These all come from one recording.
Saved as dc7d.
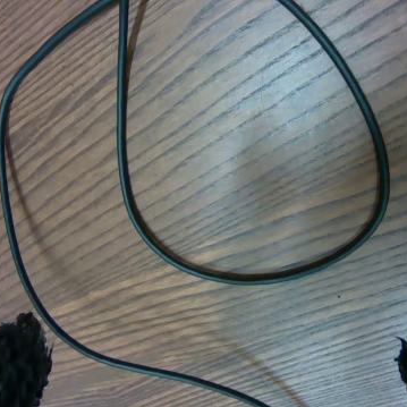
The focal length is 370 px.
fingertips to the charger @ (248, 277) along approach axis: 11.3cm
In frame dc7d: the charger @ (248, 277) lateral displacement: Right 0.9cm
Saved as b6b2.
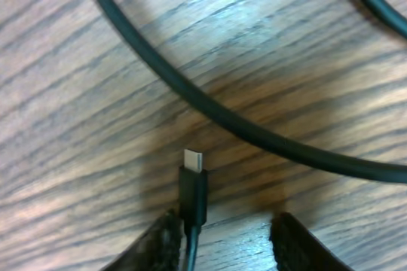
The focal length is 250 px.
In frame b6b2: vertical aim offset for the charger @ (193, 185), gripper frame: Up 1.7cm
